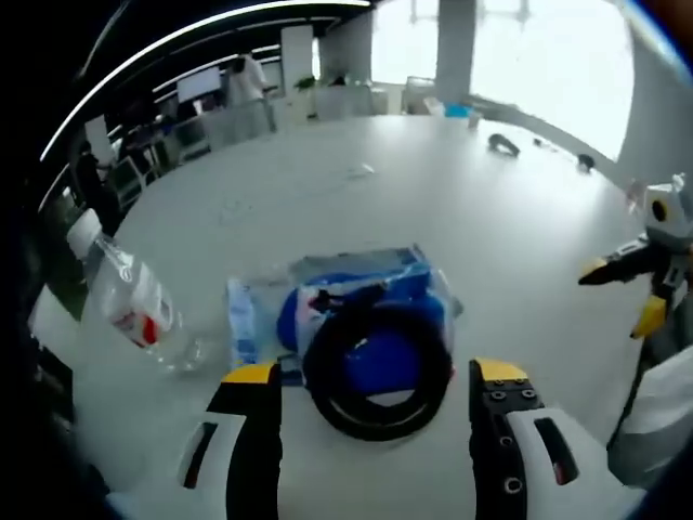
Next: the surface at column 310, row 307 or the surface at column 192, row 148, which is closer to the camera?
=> The surface at column 310, row 307.
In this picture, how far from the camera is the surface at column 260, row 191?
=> 396 mm.
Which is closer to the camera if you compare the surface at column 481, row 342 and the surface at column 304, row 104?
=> Should be the surface at column 481, row 342.
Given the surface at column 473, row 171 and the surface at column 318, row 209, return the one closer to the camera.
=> Going with the surface at column 318, row 209.
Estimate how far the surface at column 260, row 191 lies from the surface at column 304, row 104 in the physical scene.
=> It's about 2848 mm.
